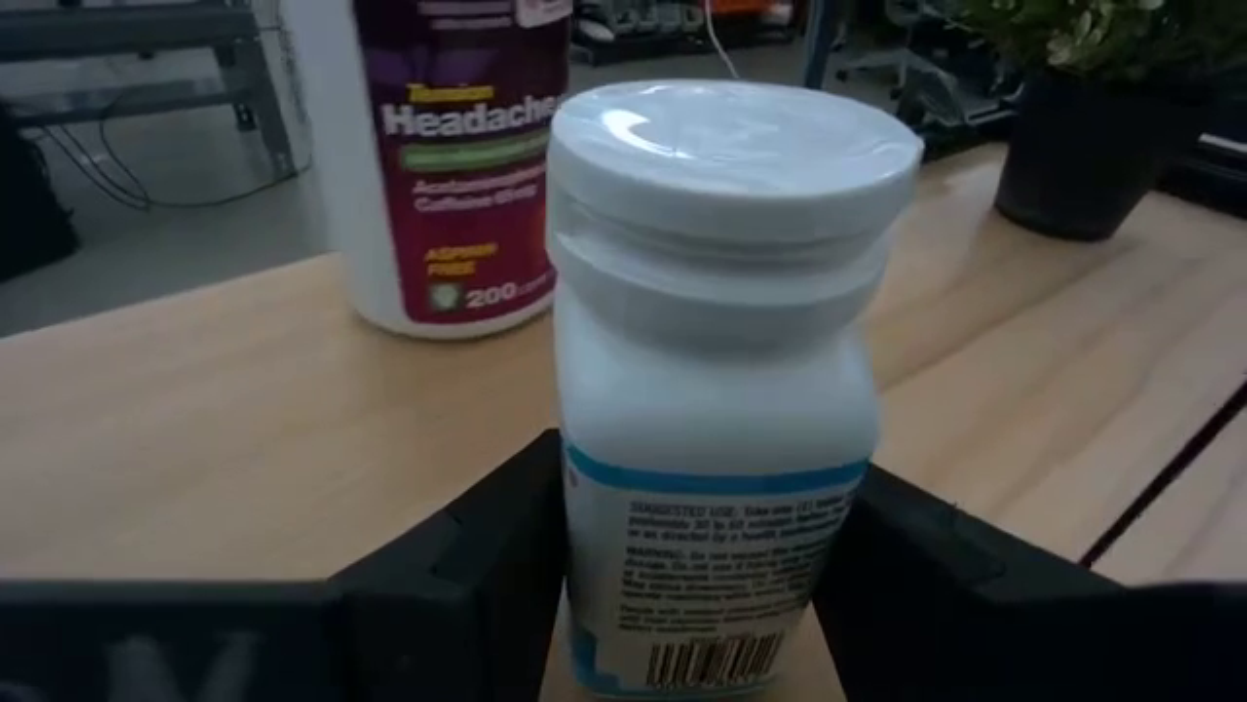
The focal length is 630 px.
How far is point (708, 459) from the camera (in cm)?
6.6
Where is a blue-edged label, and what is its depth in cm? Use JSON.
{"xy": [717, 556], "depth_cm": 7.5}
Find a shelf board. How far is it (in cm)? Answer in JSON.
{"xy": [195, 422], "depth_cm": 13.4}
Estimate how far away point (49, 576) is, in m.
0.105
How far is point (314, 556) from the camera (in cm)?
11.2
